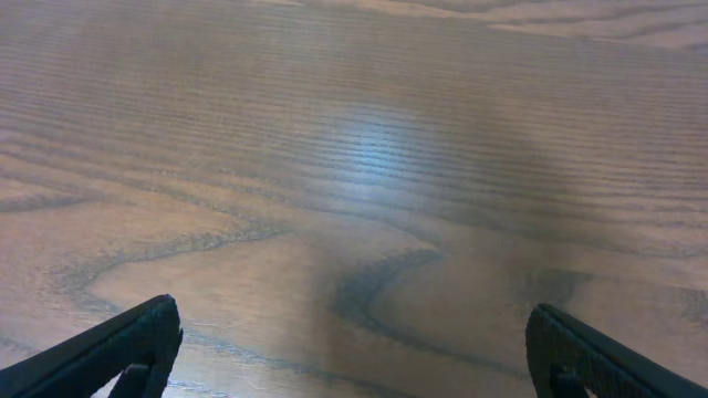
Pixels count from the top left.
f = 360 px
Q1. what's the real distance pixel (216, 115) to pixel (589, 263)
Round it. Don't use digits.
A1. nine inches

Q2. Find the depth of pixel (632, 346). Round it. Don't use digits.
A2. seven inches

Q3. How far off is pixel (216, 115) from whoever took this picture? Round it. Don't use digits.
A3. nine inches

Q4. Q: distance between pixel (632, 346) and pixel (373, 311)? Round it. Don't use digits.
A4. five inches

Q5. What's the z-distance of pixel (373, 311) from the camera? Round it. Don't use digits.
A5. seven inches

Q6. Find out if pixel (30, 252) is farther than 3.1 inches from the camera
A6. yep

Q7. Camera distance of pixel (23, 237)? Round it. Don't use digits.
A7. seven inches

